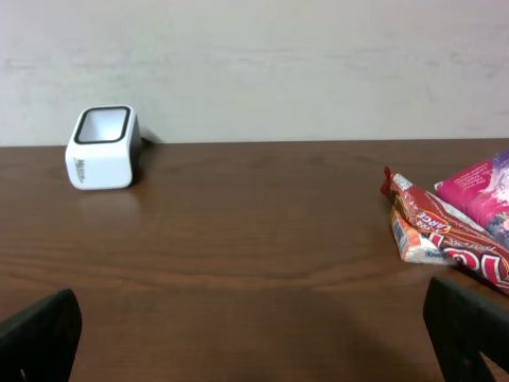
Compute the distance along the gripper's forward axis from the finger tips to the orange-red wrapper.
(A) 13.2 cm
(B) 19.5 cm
(B)
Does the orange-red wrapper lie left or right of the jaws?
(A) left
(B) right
(B)
